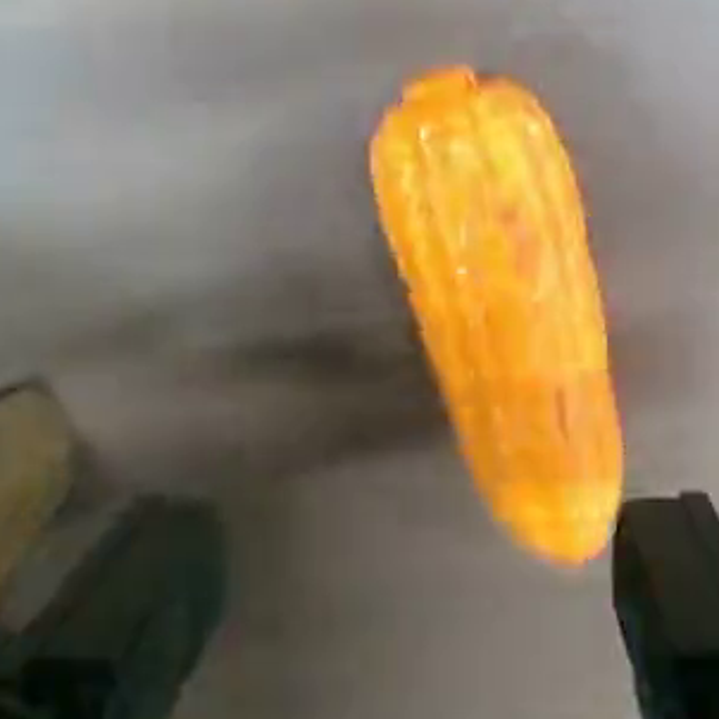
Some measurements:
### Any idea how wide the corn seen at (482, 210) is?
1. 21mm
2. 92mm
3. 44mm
3

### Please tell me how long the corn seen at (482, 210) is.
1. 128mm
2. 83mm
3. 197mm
1

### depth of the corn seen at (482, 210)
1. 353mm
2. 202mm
2

